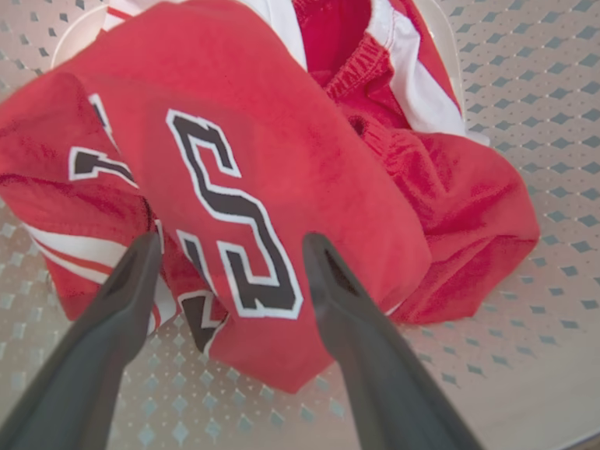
* **camera-to-clothing at (x=247, y=144) distance:** 5 in.
* **camera-to-pixel (x=397, y=29) distance:** 8 in.
* **camera-to-pixel (x=145, y=172) distance:** 4 in.
* **camera-to-pixel (x=581, y=258) distance:** 8 in.
* **camera-to-pixel (x=451, y=183) distance:** 7 in.
